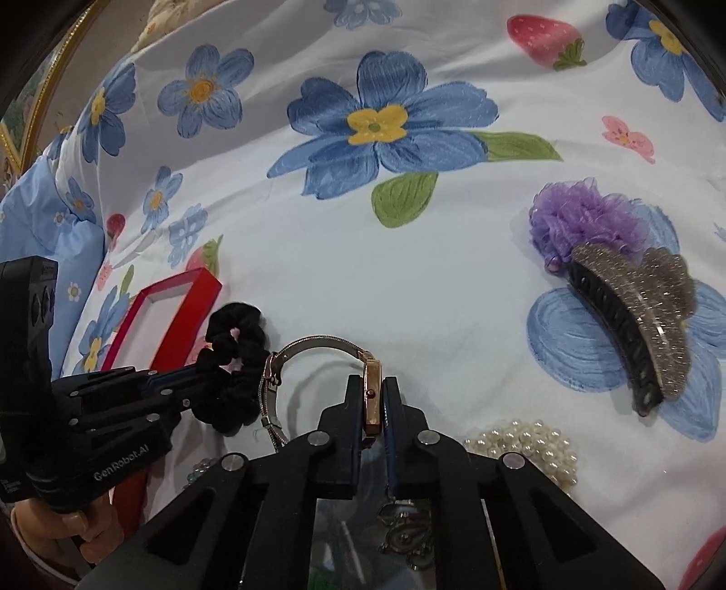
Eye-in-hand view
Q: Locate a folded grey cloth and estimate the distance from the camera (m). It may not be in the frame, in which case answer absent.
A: absent
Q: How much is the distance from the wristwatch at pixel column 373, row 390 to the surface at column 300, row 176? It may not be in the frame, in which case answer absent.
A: 0.260 m or so.
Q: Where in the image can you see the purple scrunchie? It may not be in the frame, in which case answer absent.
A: column 586, row 218
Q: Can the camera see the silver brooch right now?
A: Yes.
